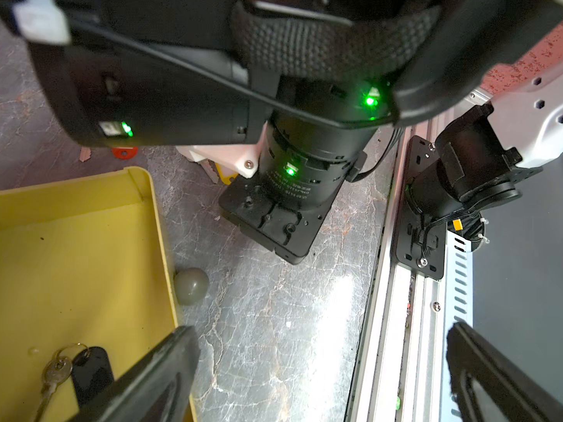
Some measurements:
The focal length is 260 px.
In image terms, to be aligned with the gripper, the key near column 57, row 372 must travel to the right.
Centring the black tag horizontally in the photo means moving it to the right.
